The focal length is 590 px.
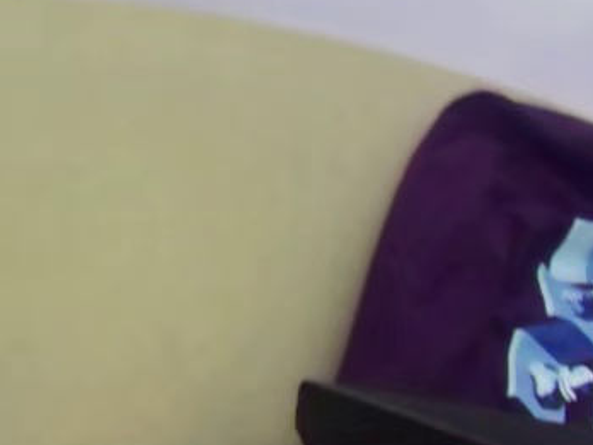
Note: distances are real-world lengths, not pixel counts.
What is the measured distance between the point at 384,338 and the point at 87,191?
19.1cm

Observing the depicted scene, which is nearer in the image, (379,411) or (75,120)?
(379,411)

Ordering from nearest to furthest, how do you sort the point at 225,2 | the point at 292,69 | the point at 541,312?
1. the point at 541,312
2. the point at 292,69
3. the point at 225,2

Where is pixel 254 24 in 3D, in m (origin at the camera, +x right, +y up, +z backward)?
(-0.029, 0.167, -0.482)

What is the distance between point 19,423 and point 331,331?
17.5 cm

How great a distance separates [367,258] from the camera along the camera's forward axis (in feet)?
1.21

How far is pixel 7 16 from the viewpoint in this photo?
41.3 centimetres

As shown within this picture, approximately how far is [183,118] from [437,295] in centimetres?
20.3

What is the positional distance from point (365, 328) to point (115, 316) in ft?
0.44

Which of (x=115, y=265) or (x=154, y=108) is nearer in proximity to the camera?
(x=115, y=265)

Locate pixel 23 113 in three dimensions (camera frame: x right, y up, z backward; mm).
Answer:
(-179, 75, -356)

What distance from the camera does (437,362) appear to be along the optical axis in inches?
12.13

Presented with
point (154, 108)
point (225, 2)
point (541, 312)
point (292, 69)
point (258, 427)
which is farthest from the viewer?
point (225, 2)

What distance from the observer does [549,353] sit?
326mm

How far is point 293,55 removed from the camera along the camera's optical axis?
470 mm

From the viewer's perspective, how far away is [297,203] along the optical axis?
1.234ft

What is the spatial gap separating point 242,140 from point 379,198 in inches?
3.95

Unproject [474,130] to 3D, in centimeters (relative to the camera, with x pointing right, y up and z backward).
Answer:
(13.5, 6.7, -42.1)

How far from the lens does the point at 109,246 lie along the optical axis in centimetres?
31.8

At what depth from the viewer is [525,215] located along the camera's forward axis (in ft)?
1.23

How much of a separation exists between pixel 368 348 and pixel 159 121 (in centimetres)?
20.2

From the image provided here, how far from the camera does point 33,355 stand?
26.7 centimetres

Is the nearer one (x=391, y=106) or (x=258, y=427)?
(x=258, y=427)
